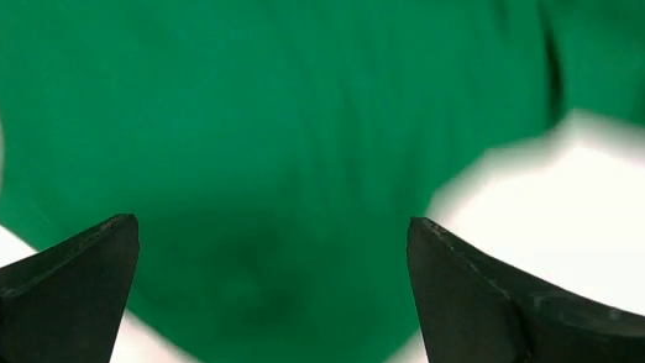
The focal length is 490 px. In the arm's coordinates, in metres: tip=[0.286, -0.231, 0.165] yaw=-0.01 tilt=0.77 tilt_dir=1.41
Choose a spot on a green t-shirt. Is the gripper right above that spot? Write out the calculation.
Green t-shirt: at (272, 57)
Where the gripper would land: (244, 170)
Gap right in the image ≈ 0.016 m
Gap up in the image ≈ 0.067 m
Image right, in the arm's axes = (cos(yaw), sin(yaw)) = (cos(-0.01), sin(-0.01)) = (1.000, -0.010)
Image up, in the arm's axes = (-sin(yaw), cos(yaw)) = (0.010, 1.000)
Move = gap right * image right + gap up * image up = 0.016 * (1.000, -0.010) + 0.067 * (0.010, 1.000) = (0.017, 0.067) m
Target = tip + move = (0.286, -0.231) + (0.017, 0.067) = (0.303, -0.164) m
Length of the move = sqrt(0.017^2 + 0.067^2) = 0.069 m
Lined up (within 0.02 m)? 0.069 >= 0.02, so no
